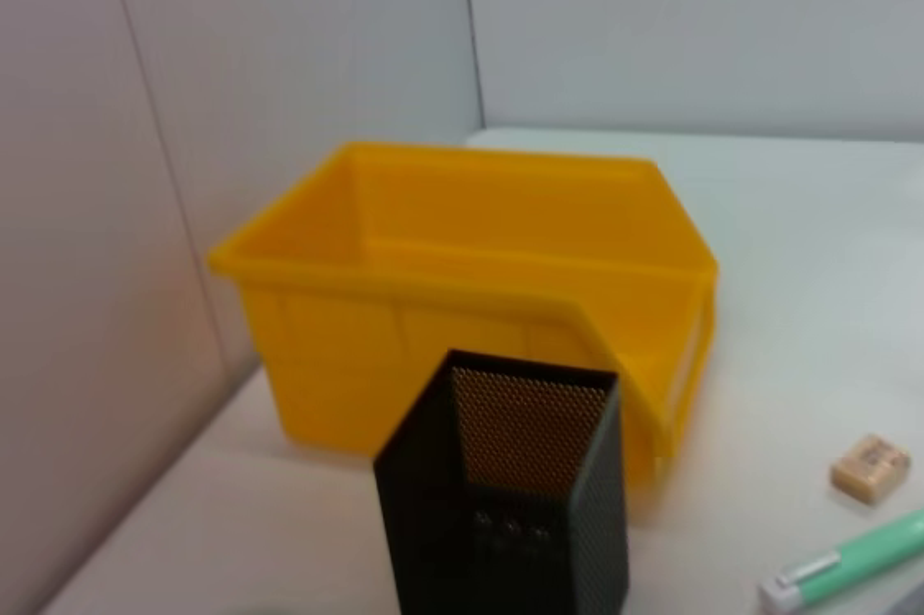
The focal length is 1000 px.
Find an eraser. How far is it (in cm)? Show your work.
Location: (870, 469)
Edges: (846, 494), (895, 445)
Size in the image = sqrt((895 - 846)^2 + (494 - 445)^2) = 69 px
True size: about 3.4 cm
Depth = focal length * true size / size in the image = 1000 * 3.4 / 69 = 49.3 cm
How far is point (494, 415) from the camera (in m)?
0.405
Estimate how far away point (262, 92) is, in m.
0.592
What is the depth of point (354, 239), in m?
0.576
